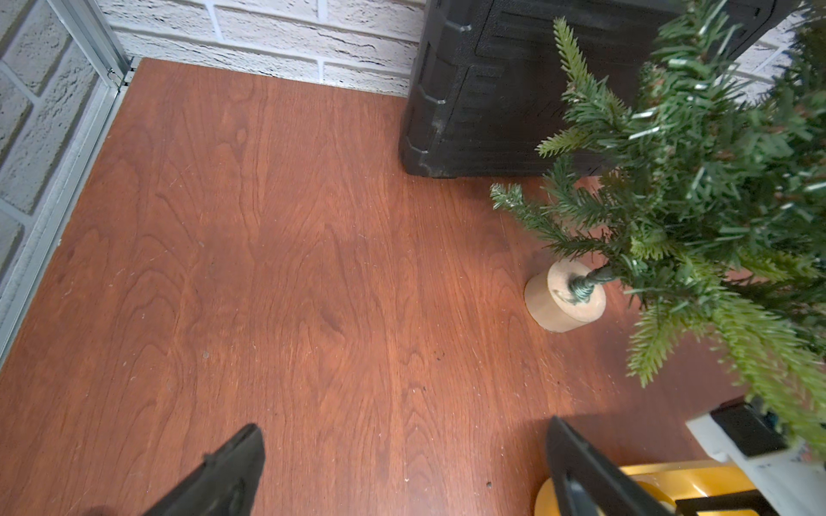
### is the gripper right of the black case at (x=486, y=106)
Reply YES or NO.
NO

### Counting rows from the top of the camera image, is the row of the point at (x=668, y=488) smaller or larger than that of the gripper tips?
The row number is larger for the point at (x=668, y=488).

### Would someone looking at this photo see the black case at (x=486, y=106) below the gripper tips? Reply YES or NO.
NO.

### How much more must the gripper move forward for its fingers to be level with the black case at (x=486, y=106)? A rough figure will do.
29 cm along the approach axis.

